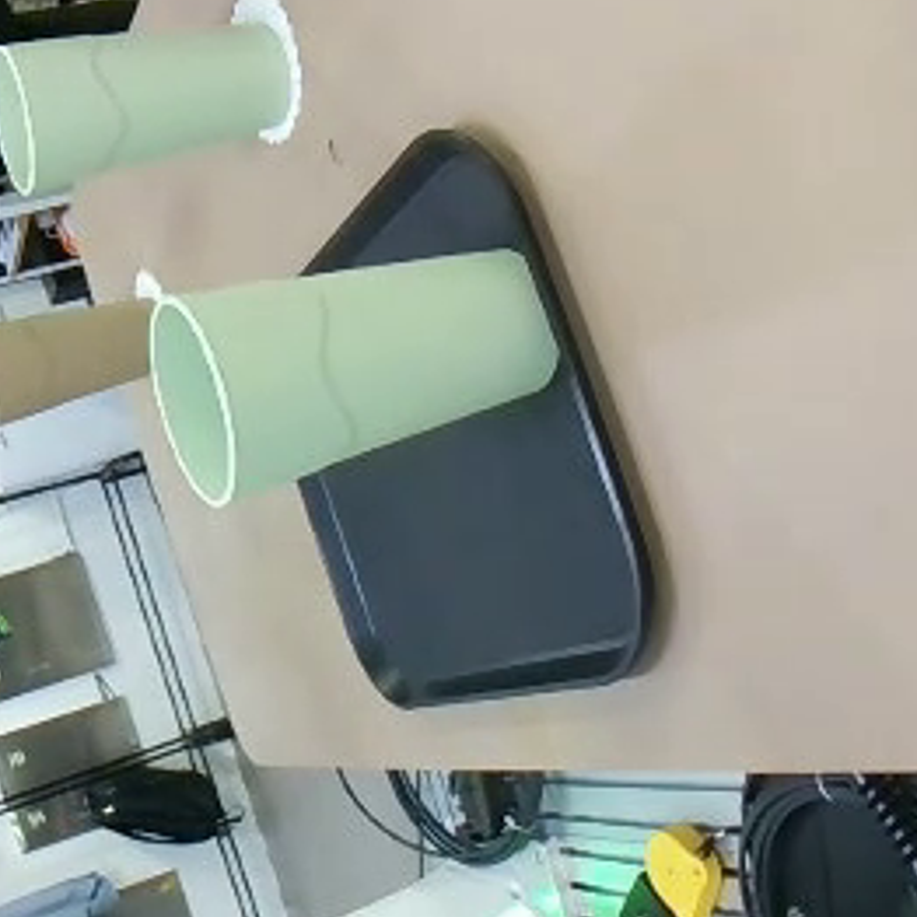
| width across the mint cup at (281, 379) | 7.2 centimeters |
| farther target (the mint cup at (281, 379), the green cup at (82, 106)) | the green cup |
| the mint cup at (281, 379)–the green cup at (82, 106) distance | 26.5 centimeters |
